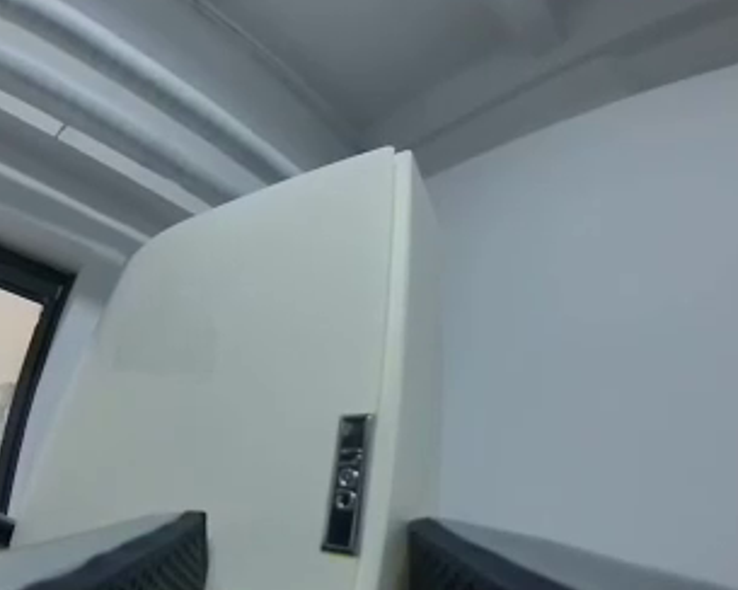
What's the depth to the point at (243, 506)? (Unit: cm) 9.3 cm
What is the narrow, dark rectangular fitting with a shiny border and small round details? It appears to be a handle and lock plate.
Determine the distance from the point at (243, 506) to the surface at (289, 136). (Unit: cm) 219.6 cm
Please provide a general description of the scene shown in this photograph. The photograph looks upward at a tall, pale piece of furniture standing beside a plain wall. Long pipe-like forms run along the upper left, and part of a dark-framed opening is visible at the left edge. Two dark, ridged gripper fingers extend into view at the bottom.
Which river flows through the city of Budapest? The Danube
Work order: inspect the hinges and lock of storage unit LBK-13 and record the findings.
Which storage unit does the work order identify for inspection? The work order identifies storage unit LBK-13.
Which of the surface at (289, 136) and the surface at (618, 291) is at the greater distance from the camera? The surface at (289, 136)
